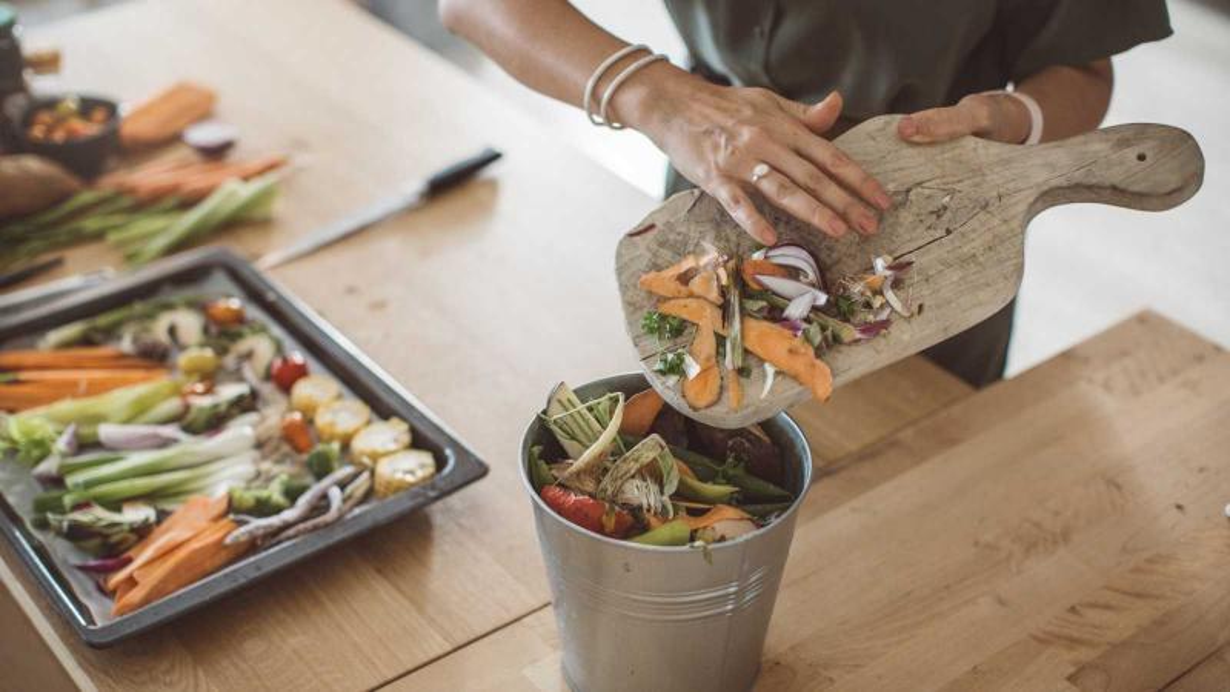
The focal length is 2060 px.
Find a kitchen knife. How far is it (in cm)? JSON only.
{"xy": [383, 209], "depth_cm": 182.3}
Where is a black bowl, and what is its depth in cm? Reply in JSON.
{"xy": [69, 149], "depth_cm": 189.4}
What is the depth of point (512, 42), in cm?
151.0
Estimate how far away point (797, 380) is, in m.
1.225
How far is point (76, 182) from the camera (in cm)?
187.0
